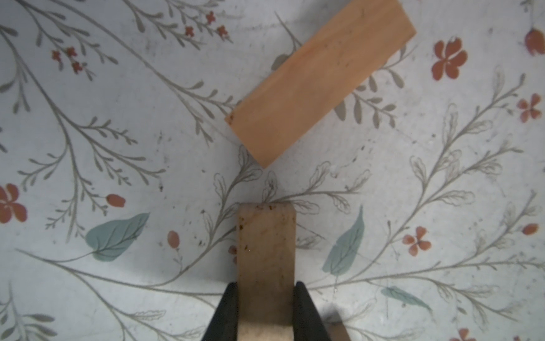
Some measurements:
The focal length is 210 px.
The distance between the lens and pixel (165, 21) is 84 mm.
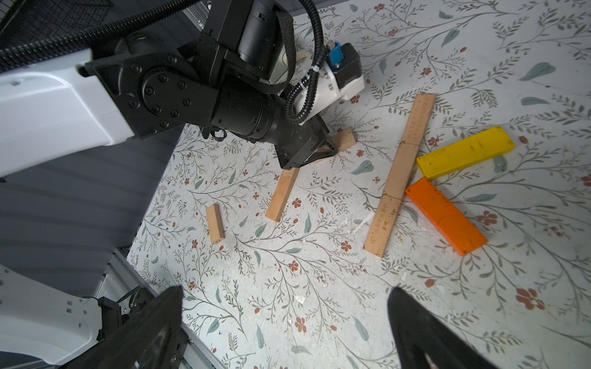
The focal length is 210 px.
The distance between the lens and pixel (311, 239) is 330 mm.
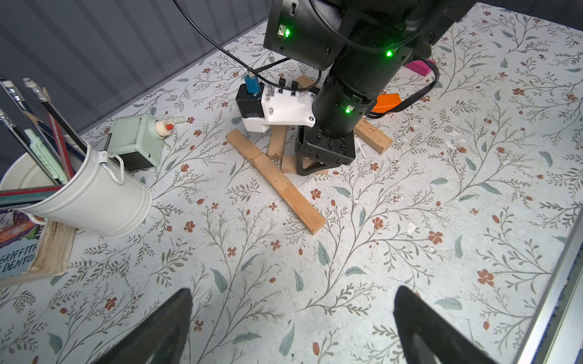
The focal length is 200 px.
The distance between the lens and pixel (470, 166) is 312 mm.
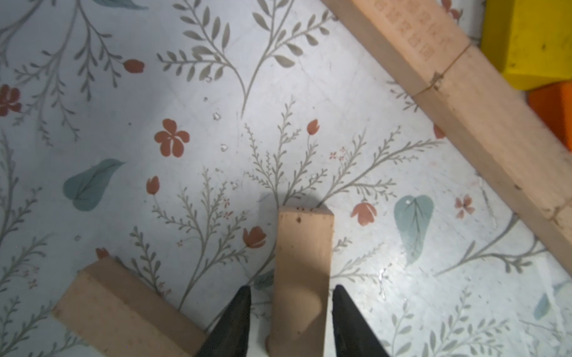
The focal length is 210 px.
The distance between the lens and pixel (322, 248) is 84 mm.
